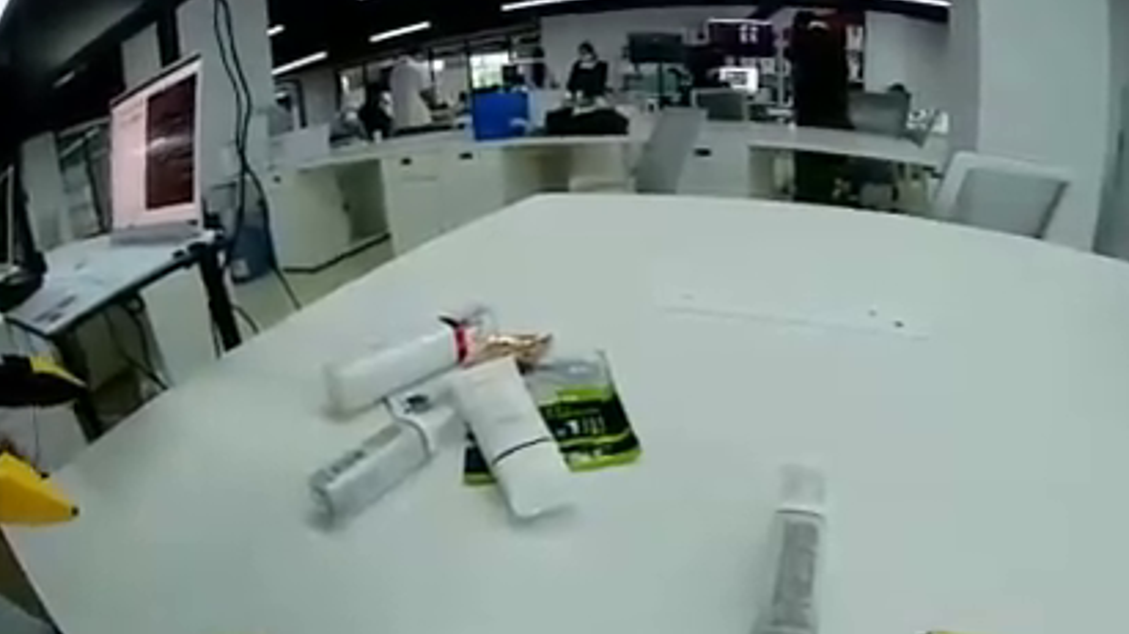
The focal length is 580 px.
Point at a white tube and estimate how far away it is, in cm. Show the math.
Position in the image: (495, 402)
Endpoints: (485, 454), (546, 423)
Apparent size = sqrt((546 - 485)^2 + (454 - 423)^2) = 68 px
Real size ≈ 4.4 cm
Distance from the camera = focal length * real size / apparent size = 580 * 4.4 / 68 = 37.5 cm
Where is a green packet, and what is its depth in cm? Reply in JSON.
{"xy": [575, 391], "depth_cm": 45.7}
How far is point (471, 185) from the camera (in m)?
2.700
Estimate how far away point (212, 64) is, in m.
3.289
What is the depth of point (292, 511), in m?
0.350
